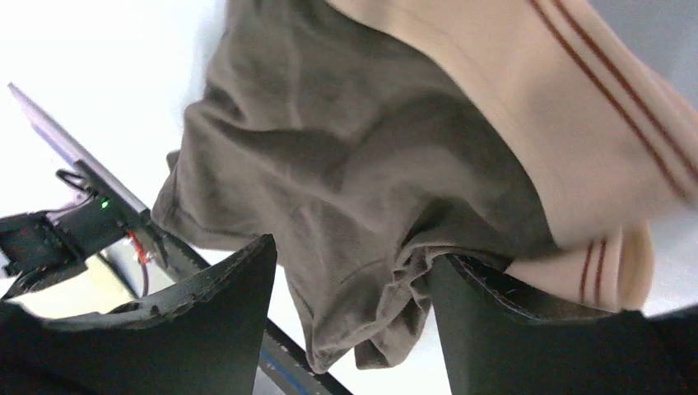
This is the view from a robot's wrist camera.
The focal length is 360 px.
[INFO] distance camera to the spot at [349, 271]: 17 centimetres
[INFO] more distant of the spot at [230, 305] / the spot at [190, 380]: the spot at [230, 305]
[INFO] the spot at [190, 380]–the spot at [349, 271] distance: 10 centimetres
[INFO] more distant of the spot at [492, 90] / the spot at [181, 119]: the spot at [181, 119]
